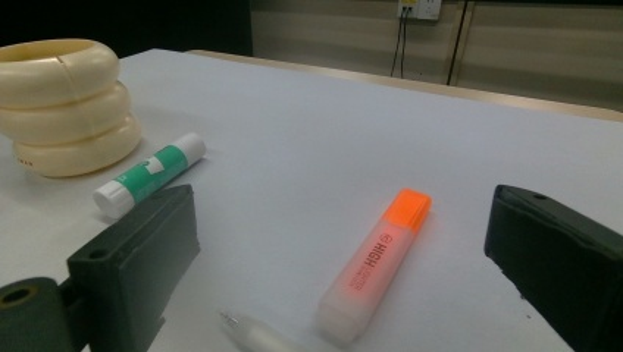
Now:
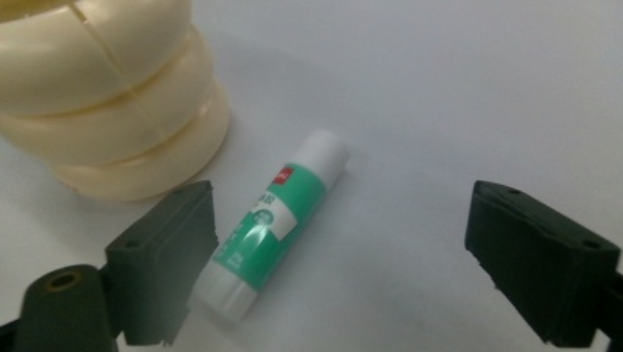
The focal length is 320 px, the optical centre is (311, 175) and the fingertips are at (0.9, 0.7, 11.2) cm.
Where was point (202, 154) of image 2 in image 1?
[119, 150]
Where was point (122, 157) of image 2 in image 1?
[66, 140]
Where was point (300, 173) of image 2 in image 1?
[172, 148]
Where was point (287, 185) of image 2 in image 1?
[162, 152]
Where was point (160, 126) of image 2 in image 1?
[93, 124]
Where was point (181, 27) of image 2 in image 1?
[112, 76]
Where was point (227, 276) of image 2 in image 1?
[114, 183]
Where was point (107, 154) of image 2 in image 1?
[57, 135]
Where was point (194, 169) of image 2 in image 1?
[112, 158]
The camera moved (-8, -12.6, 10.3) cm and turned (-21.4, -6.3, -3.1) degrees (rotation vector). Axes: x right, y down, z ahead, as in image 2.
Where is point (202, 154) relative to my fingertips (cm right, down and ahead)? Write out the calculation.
In image 1: (119, 150)
Lens distortion: small
With the camera's turn undone = (119, 150) rotated by (21.4, 6.3, 3.1) degrees = (152, 15)
Disparity in y = 15 - 154 = -139 px
Pixels from centre = 15 - 175 = -160 px
Depth = (focal length * move down - pixels from centre * move ahead) / disparity = (320 * (-12.6) - (-160) * 10.3) / (-139) = (-4032 - (-1648)) / (-139) = -2384 / (-139) = 17.2 cm
Right of the camera = (x - centre x) * depth / focal length = (202 - 311) * 17.2 / 320 = -5.9 cm
Down from the camera = (y - centre y) * depth / focal length = (154 - 175) * 17.2 / 320 = -1.1 cm
Offset = (right, down, depth) - fingertips = (-5.9, -1.1, 17.2) - (0.9, 0.7, 11.2) = (-6.8, -1.8, 6.0) cm
If I closed now, would that point be between the fingertips? no
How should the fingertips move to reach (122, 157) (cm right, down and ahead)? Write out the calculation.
In image 1: (66, 140)
Lens distortion: small
With the camera's turn undone = (66, 140) rotated by (21.4, 6.3, 3.1) degrees = (98, 2)
Disparity in y = 2 - 157 = -155 px
Pixels from centre = 2 - 175 = -173 px
Depth = (focal length * move down - pixels from centre * move ahead) / disparity = (320 * (-12.6) - (-173) * 10.3) / (-155) = (-4032 - (-1781.9)) / (-155) = -2250.1 / (-155) = 14.5 cm
Right of the camera = (x - centre x) * depth / focal length = (122 - 311) * 14.5 / 320 = -8.6 cm
Down from the camera = (y - centre y) * depth / focal length = (157 - 175) * 14.5 / 320 = -0.8 cm
Offset = (right, down, depth) - fingertips = (-8.6, -0.8, 14.5) - (0.9, 0.7, 11.2) = (-9.5, -1.5, 3.3) cm
If I closed now, would that point be between the fingertips? no
